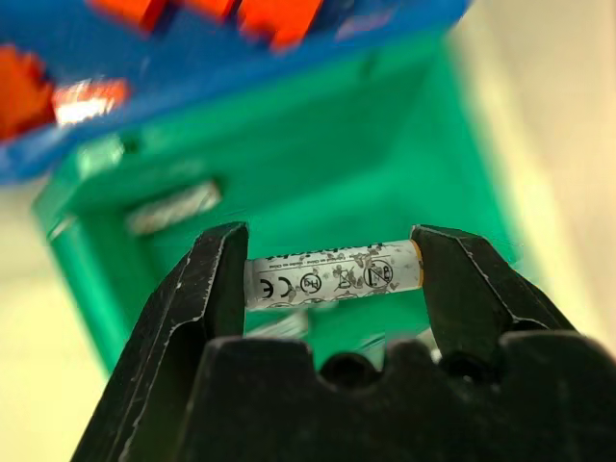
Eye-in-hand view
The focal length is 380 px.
farther one between the spot at [321, 290] and the spot at [13, 305]: the spot at [13, 305]
range the spot at [13, 305] to the battery at [332, 275]: 144 mm
measured depth of the spot at [548, 135]: 225 mm
the spot at [527, 323] → the spot at [548, 135] length: 209 mm
depth offset the spot at [132, 47] relative to the spot at [406, 386]: 128 mm
the battery at [332, 275] depth estimate: 103 mm
measured depth of the spot at [527, 323]: 63 mm
the spot at [132, 47] to the spot at [612, 248] dist: 297 mm
